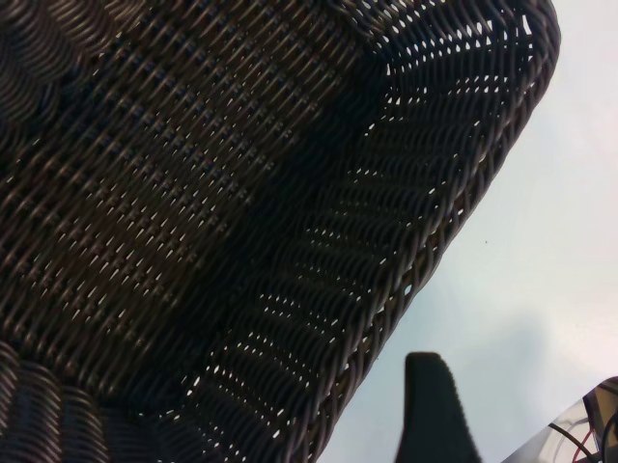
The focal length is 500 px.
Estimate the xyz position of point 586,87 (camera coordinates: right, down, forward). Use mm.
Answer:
(147, -71, 273)

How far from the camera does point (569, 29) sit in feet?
0.848

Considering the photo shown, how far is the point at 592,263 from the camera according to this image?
299 millimetres

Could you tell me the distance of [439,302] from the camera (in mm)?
255

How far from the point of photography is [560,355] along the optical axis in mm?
299

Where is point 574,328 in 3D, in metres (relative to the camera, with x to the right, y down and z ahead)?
(0.155, 0.066, 0.301)

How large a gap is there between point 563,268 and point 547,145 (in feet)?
0.242

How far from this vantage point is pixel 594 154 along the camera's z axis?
11.20 inches

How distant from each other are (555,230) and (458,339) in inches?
3.31

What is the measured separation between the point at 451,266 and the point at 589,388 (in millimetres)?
144

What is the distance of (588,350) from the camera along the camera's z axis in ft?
1.014

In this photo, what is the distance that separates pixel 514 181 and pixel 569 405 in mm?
153

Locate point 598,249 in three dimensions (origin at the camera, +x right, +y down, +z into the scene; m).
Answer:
(0.168, 0.018, 0.299)

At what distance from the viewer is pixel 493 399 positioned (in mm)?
280

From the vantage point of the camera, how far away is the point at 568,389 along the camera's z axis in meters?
0.307

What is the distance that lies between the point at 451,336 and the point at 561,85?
0.471ft

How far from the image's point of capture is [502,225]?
0.857 ft

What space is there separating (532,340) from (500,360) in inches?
0.97
